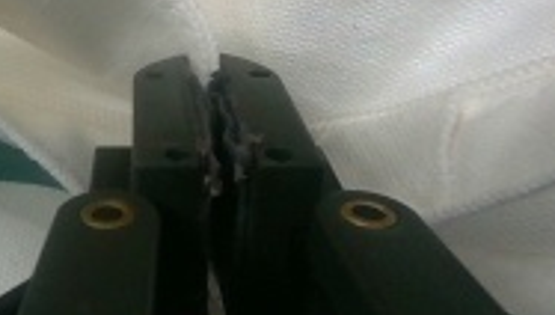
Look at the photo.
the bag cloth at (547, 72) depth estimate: 10 cm
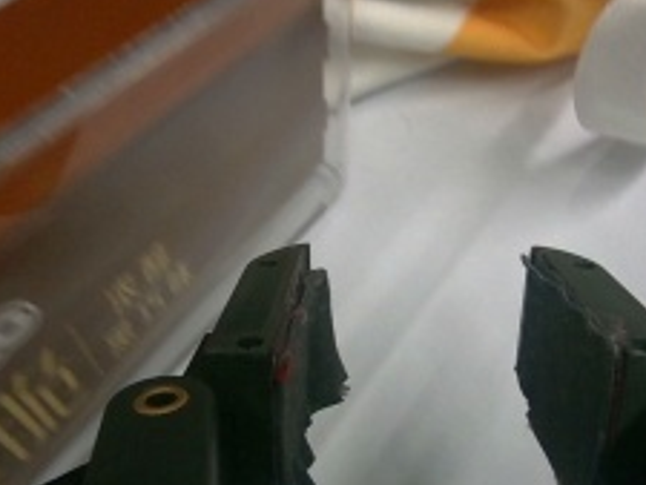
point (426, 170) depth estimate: 18 cm
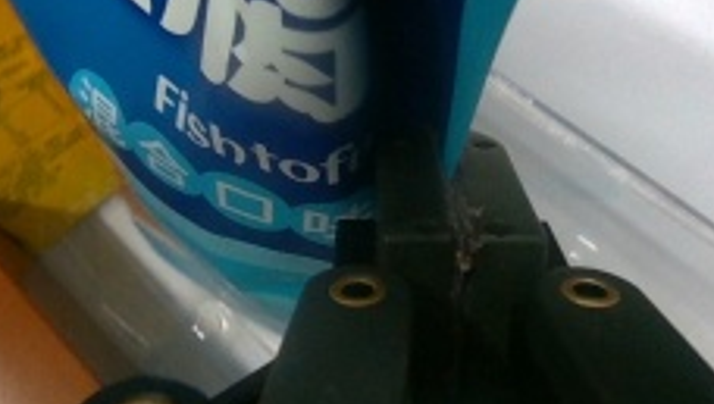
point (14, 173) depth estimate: 18 cm
